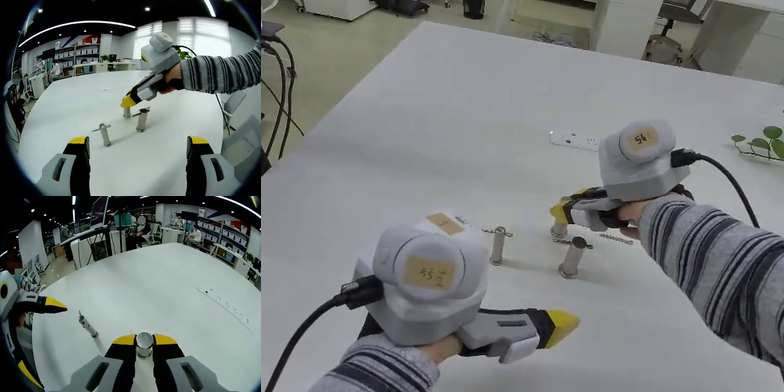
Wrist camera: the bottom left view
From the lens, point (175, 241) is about 269 cm away.
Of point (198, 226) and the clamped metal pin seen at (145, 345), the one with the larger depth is point (198, 226).
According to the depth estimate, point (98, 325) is 20 cm from the camera.
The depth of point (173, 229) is 274 cm.
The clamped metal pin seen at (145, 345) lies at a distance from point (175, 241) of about 357 cm.
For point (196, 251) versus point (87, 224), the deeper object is point (87, 224).
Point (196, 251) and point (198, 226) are 442 cm apart.
